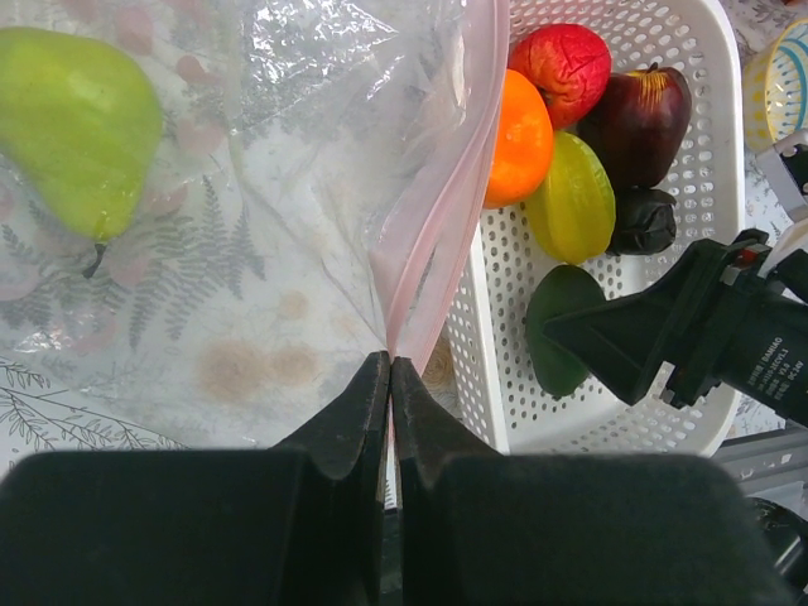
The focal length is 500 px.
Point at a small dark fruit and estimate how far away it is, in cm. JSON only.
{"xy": [644, 222], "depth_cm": 37.1}
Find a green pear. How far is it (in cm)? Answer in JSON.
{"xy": [77, 120], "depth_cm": 22.8}
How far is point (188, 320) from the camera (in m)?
0.30
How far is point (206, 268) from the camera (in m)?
0.30
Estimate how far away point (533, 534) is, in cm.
3.1
